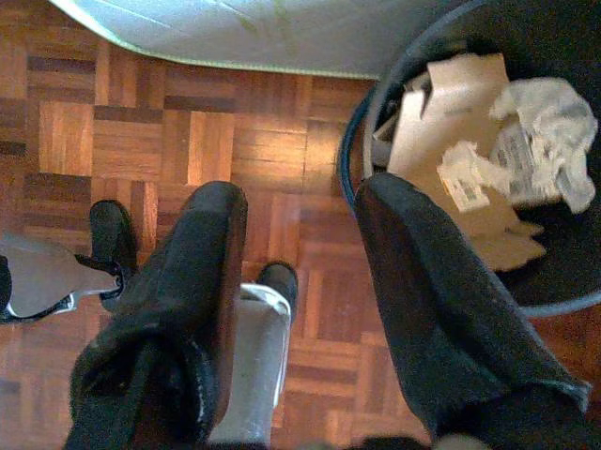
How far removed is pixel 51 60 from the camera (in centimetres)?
66.7

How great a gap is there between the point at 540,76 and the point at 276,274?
1.459 ft

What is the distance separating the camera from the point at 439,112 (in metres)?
0.415

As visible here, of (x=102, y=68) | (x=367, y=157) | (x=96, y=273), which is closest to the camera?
(x=367, y=157)

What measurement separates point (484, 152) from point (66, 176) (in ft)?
2.240

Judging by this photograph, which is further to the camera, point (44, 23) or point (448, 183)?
point (44, 23)

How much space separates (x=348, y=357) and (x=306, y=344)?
0.079 meters

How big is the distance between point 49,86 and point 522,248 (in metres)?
0.785

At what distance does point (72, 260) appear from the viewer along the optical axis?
523mm

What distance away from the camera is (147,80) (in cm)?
65.8

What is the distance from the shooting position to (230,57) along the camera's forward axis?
59.6cm

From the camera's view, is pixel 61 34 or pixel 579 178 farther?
pixel 61 34

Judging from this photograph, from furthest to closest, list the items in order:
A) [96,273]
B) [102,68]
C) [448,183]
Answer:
[102,68]
[96,273]
[448,183]

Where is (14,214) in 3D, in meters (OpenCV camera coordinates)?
(-0.525, -0.012, 0.694)

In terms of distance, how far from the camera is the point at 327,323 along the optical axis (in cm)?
67.4

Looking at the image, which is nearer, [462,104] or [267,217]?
[462,104]

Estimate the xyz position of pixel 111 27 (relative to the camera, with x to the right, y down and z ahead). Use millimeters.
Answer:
(-254, -259, 507)

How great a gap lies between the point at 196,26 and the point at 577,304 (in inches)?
20.08

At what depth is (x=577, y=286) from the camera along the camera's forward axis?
1.154 ft

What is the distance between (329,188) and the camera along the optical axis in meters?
0.651

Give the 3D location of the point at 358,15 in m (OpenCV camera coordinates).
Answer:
(0.063, -0.226, 0.418)

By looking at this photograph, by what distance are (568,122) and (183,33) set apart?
1.557ft

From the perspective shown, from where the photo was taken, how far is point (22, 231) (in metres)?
0.697
